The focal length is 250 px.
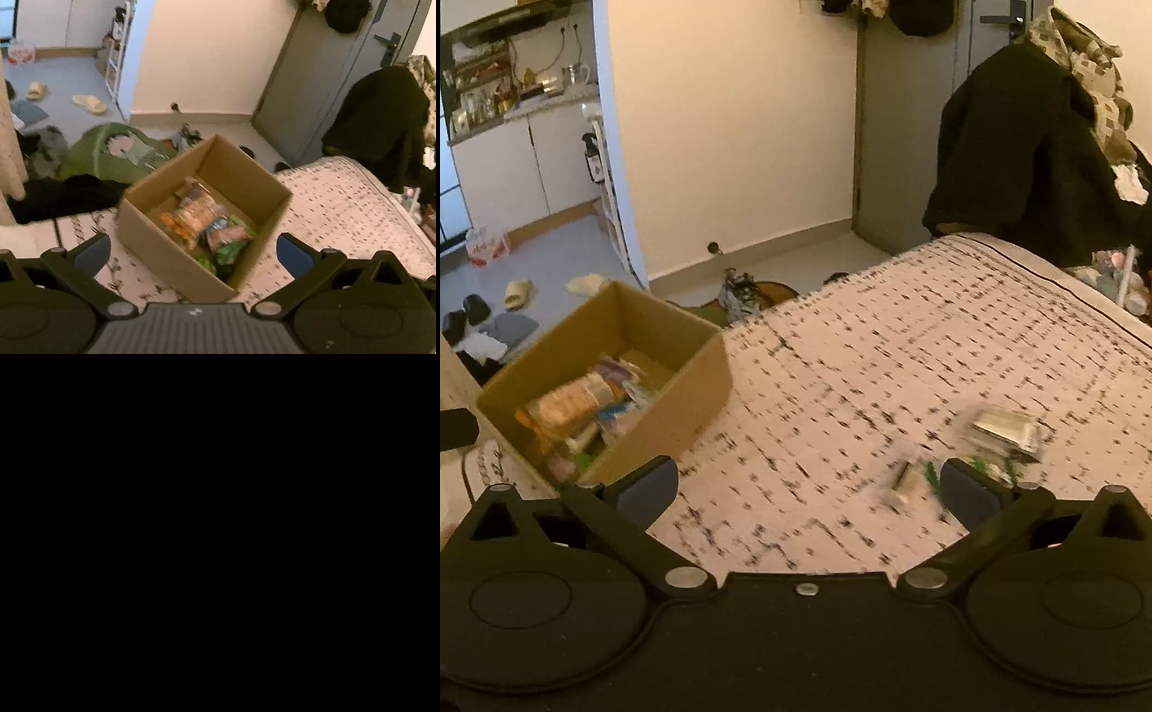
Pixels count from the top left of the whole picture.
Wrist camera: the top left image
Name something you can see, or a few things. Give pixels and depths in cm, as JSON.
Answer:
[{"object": "open cardboard box", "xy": [164, 254], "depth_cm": 24.9}]

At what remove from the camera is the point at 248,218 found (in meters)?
0.413

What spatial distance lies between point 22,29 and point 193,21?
157.5 cm

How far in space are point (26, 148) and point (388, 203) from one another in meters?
1.371

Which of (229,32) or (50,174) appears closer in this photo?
(50,174)

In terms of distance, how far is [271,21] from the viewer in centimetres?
127.6

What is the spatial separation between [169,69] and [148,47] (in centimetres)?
17.5

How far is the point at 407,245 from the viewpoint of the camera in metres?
0.507

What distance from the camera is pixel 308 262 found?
99 mm

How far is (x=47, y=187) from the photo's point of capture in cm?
70.2

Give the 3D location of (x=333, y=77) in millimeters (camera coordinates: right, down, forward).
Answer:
(663, -554, 1246)

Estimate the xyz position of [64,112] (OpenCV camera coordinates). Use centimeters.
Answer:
(-82.8, -35.6, 116.4)

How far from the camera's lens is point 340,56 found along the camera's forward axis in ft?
3.869

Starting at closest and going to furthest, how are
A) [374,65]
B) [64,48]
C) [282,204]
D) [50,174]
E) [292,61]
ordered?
[282,204]
[50,174]
[374,65]
[292,61]
[64,48]

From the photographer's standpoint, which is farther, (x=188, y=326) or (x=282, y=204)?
(x=282, y=204)

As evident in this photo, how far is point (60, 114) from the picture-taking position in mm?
1138

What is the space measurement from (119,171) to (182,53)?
67.1cm

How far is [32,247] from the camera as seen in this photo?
0.787 ft
